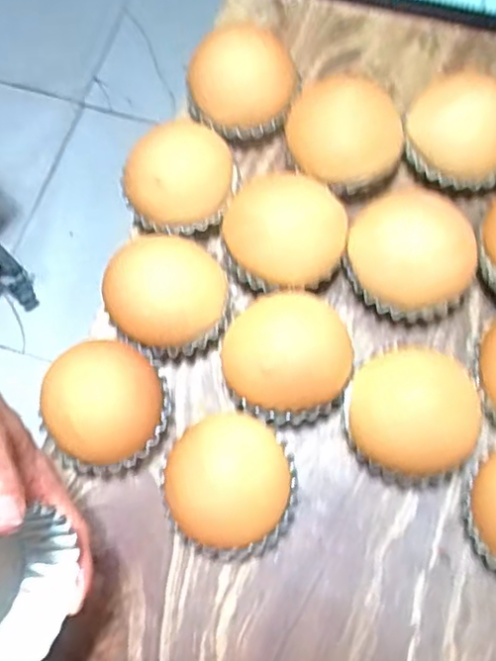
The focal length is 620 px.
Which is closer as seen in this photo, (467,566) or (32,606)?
(32,606)

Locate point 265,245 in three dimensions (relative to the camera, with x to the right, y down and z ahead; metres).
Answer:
(0.014, -0.066, 0.487)

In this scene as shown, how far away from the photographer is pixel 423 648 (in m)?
0.430

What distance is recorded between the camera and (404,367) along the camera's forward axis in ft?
1.425

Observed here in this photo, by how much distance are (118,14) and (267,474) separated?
134.5 cm

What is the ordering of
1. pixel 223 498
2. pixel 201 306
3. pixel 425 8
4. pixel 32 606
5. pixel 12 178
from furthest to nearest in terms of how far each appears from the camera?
pixel 12 178 > pixel 425 8 > pixel 201 306 > pixel 223 498 > pixel 32 606

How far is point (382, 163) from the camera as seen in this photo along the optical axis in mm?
506

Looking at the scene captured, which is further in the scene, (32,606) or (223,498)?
(223,498)

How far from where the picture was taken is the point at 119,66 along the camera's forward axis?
4.708 ft

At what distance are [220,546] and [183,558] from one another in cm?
4.5

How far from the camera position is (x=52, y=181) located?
1.413m

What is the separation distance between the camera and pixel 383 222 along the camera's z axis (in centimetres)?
48.2

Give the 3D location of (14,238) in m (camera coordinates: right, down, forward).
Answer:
(-0.504, -0.197, 1.354)

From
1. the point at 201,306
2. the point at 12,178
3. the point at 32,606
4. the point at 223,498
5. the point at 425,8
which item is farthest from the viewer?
the point at 12,178

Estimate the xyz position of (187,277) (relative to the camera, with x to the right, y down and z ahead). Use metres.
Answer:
(-0.046, -0.040, 0.475)

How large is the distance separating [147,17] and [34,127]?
35.8cm

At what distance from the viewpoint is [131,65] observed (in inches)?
56.67

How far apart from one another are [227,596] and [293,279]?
240 millimetres

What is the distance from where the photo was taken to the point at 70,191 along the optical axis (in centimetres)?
139.4

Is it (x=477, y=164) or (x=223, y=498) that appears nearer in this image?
(x=223, y=498)

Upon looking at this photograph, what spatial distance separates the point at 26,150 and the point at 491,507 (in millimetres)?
1318

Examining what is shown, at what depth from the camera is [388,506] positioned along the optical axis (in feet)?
1.515

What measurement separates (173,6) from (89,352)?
1.239 metres
